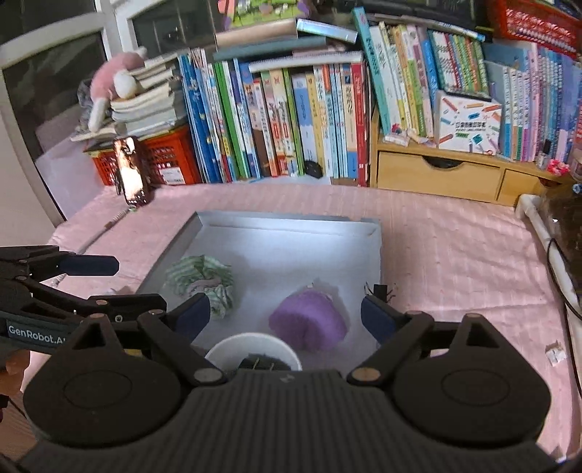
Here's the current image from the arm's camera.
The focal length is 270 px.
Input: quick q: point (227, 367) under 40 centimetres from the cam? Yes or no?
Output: yes
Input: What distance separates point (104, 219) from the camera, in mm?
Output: about 548 millimetres
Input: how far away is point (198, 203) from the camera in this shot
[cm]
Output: about 52.7 centimetres
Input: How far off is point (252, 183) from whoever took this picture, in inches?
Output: about 21.9 inches
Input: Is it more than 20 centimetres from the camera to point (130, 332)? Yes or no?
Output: no
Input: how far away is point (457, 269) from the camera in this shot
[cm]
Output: about 31.4 centimetres
